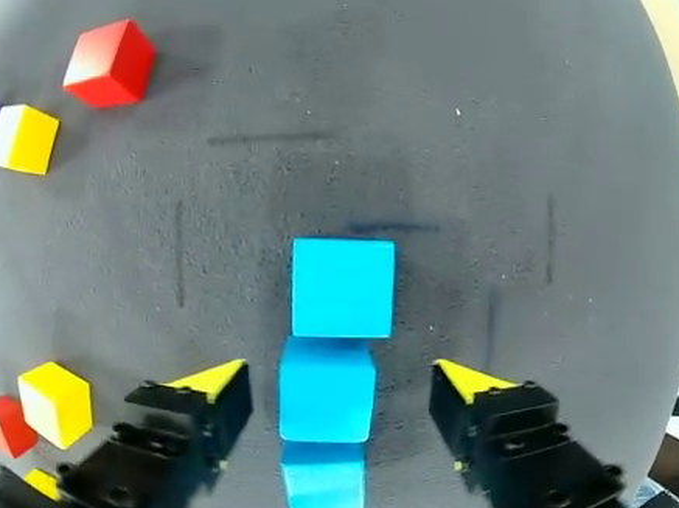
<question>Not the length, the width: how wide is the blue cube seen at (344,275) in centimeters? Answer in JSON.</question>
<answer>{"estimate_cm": 3.0}</answer>
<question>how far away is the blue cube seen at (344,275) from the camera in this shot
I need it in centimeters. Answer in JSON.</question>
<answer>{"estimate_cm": 9.7}</answer>
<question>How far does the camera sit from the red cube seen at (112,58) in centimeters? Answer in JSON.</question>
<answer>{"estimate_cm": 8.8}</answer>
